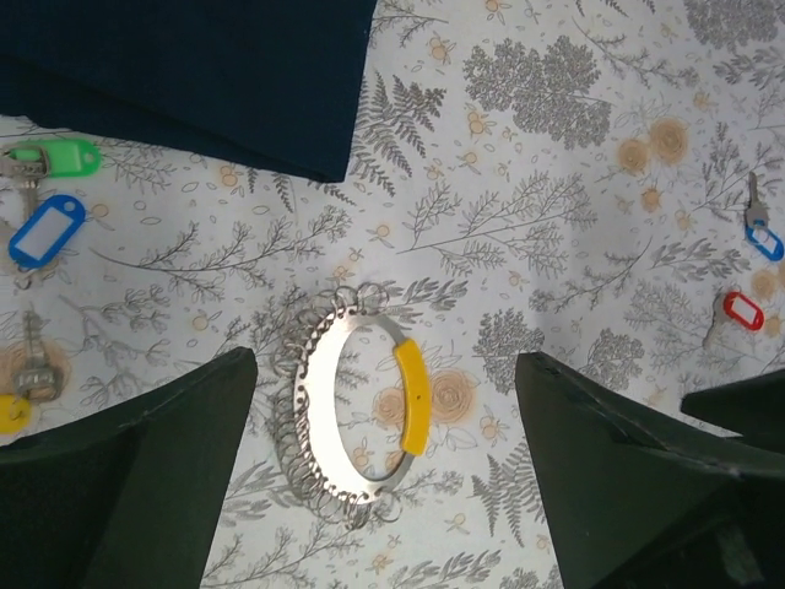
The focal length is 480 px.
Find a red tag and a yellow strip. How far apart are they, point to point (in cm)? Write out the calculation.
Red tag: pixel (743, 311), depth ≈ 41.9 cm
Yellow strip: pixel (411, 399), depth ≈ 33.5 cm
Offset in the image plane ≈ 30.4 cm
Depth offset = 41.9 - 33.5 = 8.4 cm
Straight-line distance = sqrt(offset in the image plane^2 + depth offset^2) = sqrt(30.4^2 + 8.4^2) = 31.5 cm
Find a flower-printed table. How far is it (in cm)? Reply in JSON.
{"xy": [577, 196], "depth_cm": 37.7}
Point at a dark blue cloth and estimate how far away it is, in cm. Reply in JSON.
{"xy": [185, 60], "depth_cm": 27.8}
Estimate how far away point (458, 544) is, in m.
0.346
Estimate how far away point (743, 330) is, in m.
0.422
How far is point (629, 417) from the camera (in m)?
0.091
